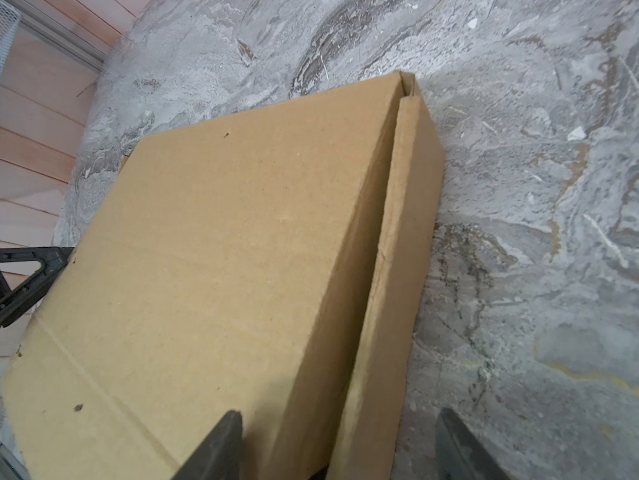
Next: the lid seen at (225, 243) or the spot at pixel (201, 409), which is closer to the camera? the spot at pixel (201, 409)
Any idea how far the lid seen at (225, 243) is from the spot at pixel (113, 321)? roughly 8.9 cm
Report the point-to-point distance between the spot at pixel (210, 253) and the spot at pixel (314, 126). roughly 7.5 cm
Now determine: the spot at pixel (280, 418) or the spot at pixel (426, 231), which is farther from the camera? the spot at pixel (426, 231)
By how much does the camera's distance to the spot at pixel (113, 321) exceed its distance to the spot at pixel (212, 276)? roughly 3.7 cm
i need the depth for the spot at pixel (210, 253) roughly 15.4 cm
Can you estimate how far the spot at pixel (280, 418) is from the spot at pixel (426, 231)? roughly 9.2 cm
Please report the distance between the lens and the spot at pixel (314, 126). roughly 14.9 cm
